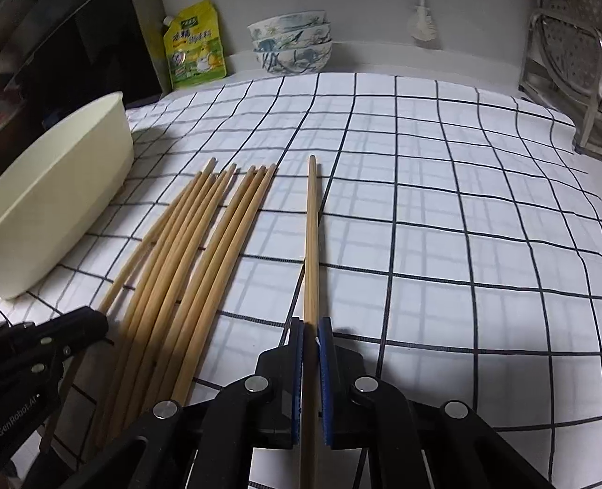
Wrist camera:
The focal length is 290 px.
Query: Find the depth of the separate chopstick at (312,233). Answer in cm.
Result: 16.4
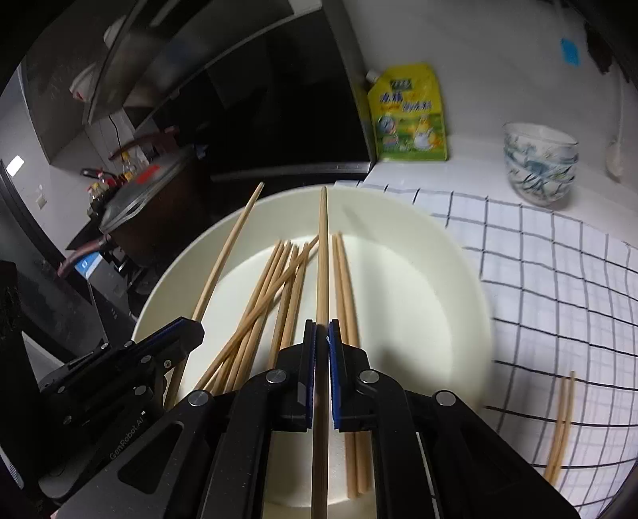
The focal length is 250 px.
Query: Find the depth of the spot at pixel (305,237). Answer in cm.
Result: 27.3
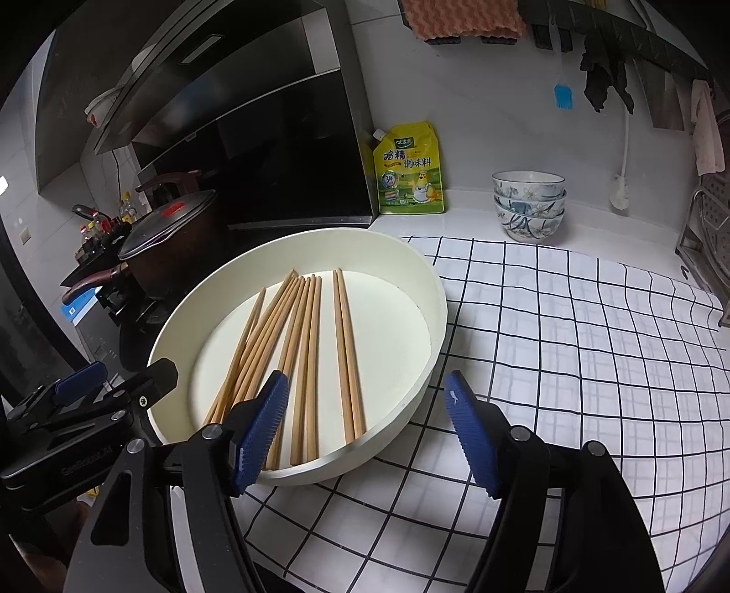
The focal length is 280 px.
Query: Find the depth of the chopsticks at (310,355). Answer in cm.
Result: 25.8
